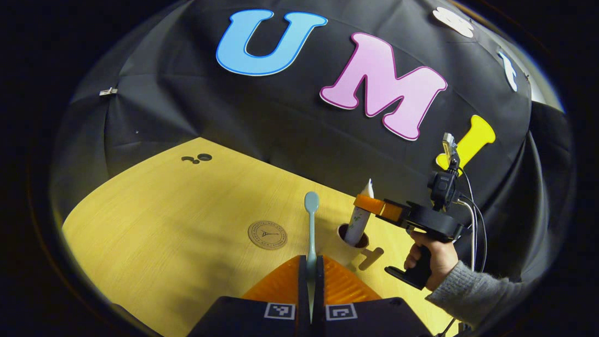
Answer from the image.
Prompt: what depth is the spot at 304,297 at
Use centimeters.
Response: 6.8

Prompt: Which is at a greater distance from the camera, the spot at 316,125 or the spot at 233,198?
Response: spot at 316,125

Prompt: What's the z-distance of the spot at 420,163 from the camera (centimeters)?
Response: 54.0

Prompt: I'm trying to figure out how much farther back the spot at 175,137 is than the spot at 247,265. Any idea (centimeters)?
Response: 34.0

